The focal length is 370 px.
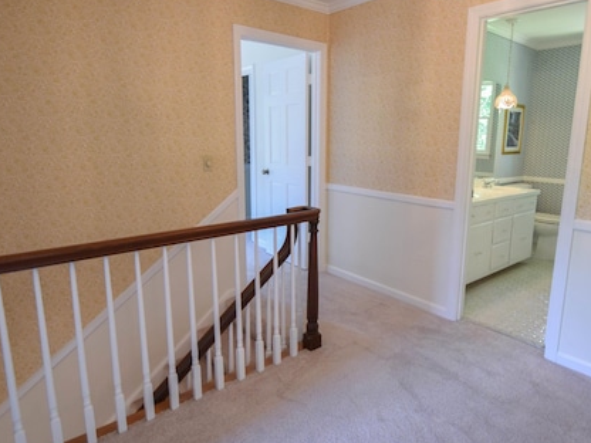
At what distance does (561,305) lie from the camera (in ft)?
6.51

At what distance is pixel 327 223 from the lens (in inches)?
141

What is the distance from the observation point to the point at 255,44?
405cm

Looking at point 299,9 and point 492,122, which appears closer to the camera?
point 299,9

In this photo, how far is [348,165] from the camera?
326 centimetres

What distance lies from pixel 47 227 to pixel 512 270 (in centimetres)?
386

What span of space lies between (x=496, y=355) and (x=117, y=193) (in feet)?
8.61

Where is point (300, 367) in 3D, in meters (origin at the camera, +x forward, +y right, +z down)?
(2.17, 0.05, 0.81)

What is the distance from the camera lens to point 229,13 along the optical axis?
2.78 meters

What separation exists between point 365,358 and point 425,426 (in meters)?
0.56

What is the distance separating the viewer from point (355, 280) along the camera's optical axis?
3361 millimetres

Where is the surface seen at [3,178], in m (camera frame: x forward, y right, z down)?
(2.31, -1.60, -0.26)

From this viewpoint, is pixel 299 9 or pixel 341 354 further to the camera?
pixel 299 9

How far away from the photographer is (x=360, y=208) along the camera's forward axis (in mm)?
3226

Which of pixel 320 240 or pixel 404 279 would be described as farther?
pixel 320 240

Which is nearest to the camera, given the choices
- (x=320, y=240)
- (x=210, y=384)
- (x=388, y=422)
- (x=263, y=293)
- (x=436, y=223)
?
(x=388, y=422)

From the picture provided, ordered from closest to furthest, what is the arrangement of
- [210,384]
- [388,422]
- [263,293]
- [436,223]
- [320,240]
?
[388,422]
[210,384]
[436,223]
[263,293]
[320,240]

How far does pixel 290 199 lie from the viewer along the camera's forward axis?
149 inches

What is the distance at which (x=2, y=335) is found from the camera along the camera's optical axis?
1467mm

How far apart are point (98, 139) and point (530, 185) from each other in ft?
14.2

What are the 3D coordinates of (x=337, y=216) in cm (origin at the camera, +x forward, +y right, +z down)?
(348, 42, -6)

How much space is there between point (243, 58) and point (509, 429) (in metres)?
4.07

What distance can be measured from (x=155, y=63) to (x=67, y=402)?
2302mm
